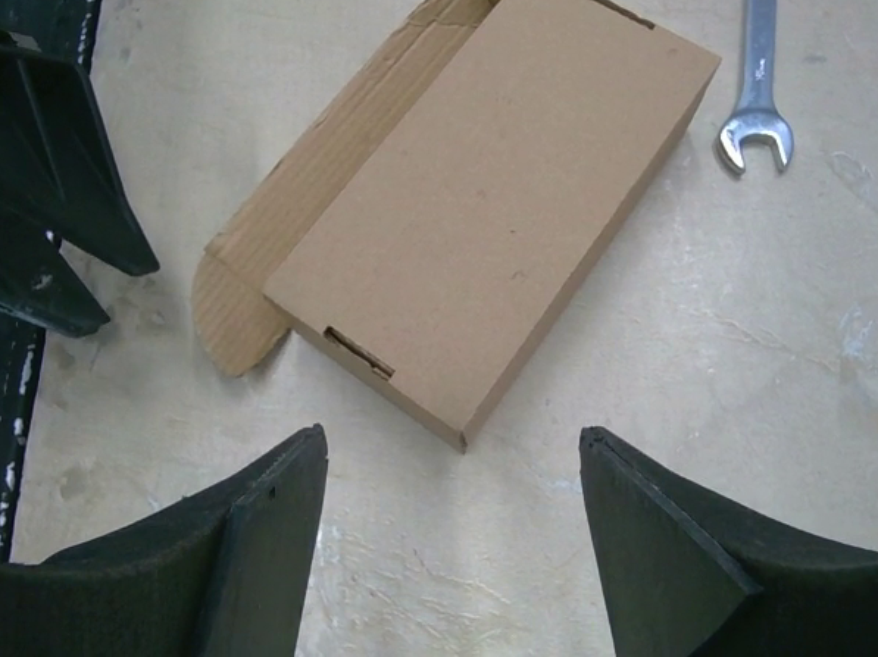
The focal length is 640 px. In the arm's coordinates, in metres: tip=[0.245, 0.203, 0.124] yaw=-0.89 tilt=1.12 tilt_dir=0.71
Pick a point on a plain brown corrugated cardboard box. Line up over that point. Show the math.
Plain brown corrugated cardboard box: at (416, 237)
Where the gripper would land: (472, 464)
Gap right in the image ≈ -0.019 m
Gap up in the image ≈ 0.077 m
Image right, in the arm's axes = (cos(yaw), sin(yaw)) = (cos(-0.89), sin(-0.89)) = (0.629, -0.777)
Image up, in the arm's axes = (-sin(yaw), cos(yaw)) = (0.777, 0.629)
Move = gap right × image right + gap up × image up = -0.019 × (0.629, -0.777) + 0.077 × (0.777, 0.629) = (0.048, 0.063) m
Goal = tip + move = (0.245, 0.203) + (0.048, 0.063) = (0.293, 0.266) m
Length of the move = √(0.048² + 0.063²) = 0.079 m
Lined up before the move (within 0.02 m)? 0.079 ≥ 0.02, so no
